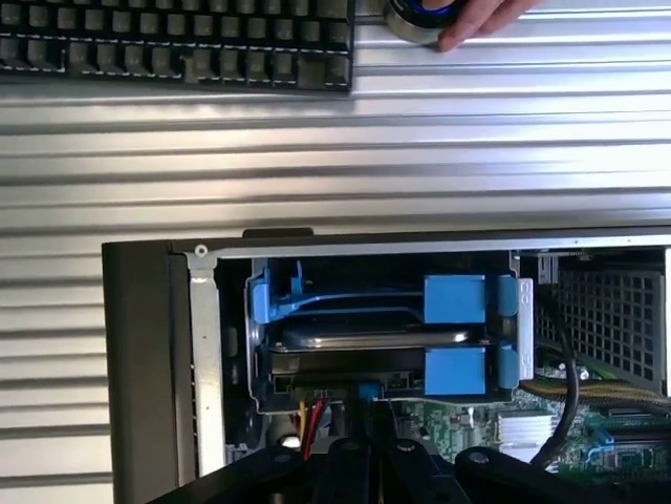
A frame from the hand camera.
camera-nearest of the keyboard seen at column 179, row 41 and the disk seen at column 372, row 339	the disk
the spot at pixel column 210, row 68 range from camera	296mm
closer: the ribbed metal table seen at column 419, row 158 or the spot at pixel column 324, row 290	the spot at pixel column 324, row 290
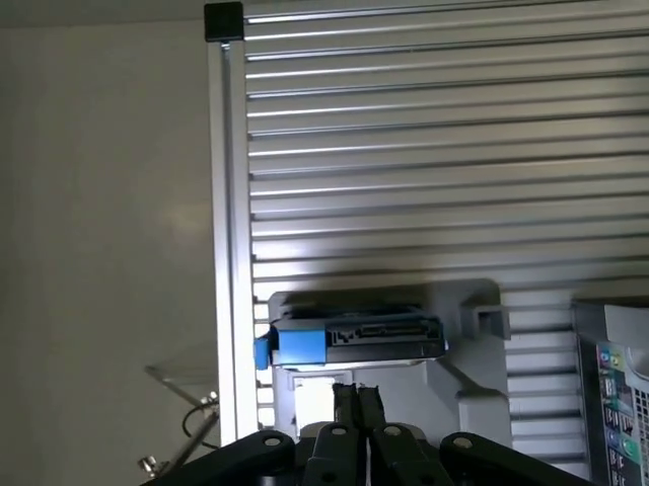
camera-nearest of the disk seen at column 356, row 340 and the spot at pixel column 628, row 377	the disk seen at column 356, row 340
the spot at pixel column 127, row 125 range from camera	1306mm
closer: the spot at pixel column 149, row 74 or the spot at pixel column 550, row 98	the spot at pixel column 550, row 98
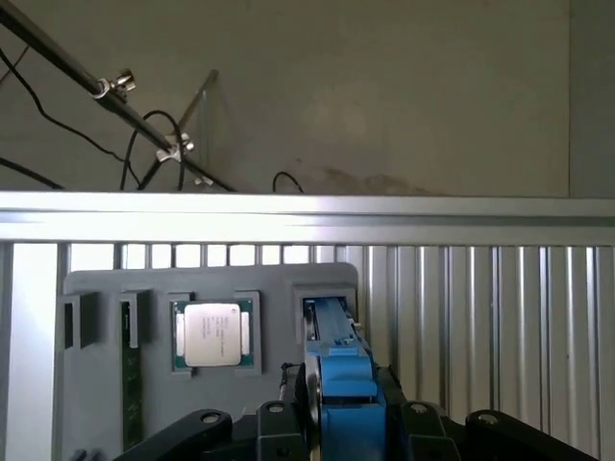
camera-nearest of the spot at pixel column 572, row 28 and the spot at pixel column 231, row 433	the spot at pixel column 231, row 433
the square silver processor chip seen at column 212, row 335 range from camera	254mm
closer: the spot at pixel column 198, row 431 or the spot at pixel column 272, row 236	the spot at pixel column 198, row 431
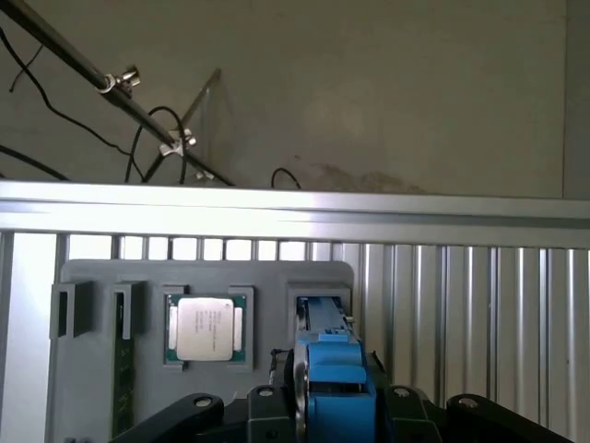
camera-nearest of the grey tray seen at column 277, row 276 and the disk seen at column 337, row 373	the disk
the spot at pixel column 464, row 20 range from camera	1203mm
